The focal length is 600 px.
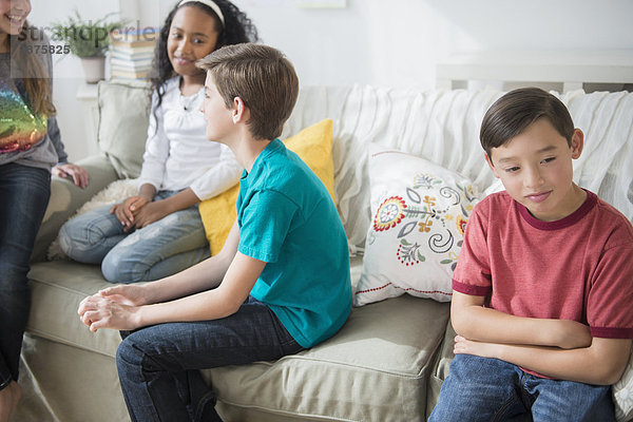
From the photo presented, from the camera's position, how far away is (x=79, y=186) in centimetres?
183

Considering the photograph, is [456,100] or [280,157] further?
[456,100]

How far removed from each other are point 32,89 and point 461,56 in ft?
4.63

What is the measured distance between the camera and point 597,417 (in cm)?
98

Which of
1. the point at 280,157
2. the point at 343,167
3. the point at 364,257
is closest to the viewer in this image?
the point at 280,157

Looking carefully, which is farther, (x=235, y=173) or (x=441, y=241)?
(x=235, y=173)

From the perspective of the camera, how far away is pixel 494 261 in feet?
3.66

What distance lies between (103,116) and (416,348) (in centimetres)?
135

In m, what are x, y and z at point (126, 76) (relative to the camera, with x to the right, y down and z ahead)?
(-0.75, -0.53, 2.37)

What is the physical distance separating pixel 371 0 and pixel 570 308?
5.51 ft

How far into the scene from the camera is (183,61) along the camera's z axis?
5.73ft

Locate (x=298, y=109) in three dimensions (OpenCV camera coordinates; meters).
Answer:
(-0.06, -0.31, 1.85)

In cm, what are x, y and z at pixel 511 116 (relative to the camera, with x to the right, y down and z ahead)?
(33, -16, 103)

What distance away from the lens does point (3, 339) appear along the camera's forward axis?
1466 mm

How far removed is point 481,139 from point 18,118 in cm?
116

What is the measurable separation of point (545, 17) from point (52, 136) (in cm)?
170

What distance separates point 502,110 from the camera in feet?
3.43

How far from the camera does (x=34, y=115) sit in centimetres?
159

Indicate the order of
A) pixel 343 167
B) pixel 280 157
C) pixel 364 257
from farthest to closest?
pixel 343 167, pixel 364 257, pixel 280 157

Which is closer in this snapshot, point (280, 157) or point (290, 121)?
point (280, 157)

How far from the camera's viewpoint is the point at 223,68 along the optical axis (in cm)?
122

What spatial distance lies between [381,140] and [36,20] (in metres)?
1.59

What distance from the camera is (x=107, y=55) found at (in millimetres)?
2699
